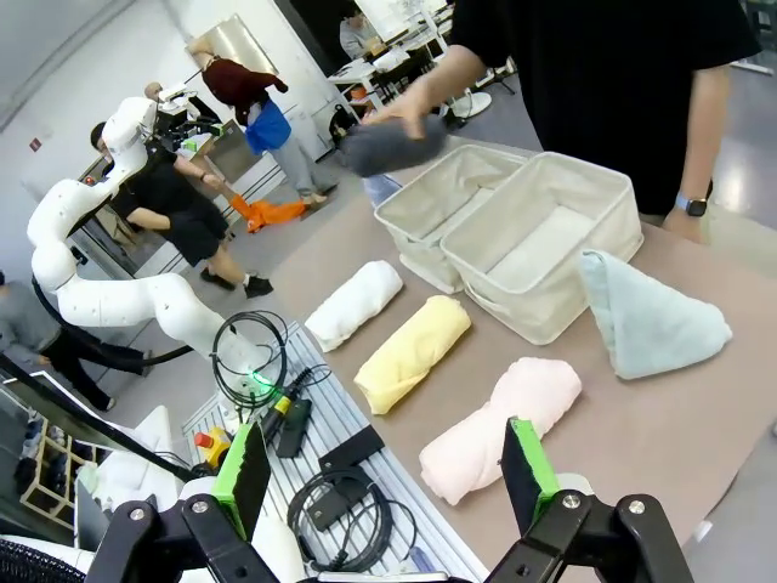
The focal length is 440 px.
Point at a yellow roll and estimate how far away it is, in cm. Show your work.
Location: (417, 346)
Edges: (367, 397), (459, 304)
Span in the image = √((459 − 367)² + (397 − 304)²) = 131 px
Real span ≈ 21.5 cm
Distance = focal length × real span ÷ span in the image = 440 × 21.5 ÷ 131 = 72.2 cm
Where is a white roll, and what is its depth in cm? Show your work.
Location: (366, 294)
Edges: (316, 338), (394, 268)
Span in the image = √((394 − 316)² + (338 − 268)²) = 105 px
Real span ≈ 20.8 cm
Distance = focal length × real span ÷ span in the image = 440 × 20.8 ÷ 105 = 87.2 cm
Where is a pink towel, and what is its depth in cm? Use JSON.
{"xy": [538, 389], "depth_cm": 54.5}
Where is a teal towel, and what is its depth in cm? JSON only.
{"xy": [657, 330], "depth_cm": 48.1}
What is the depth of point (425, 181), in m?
0.94
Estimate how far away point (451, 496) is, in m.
0.52
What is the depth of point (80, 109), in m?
3.16
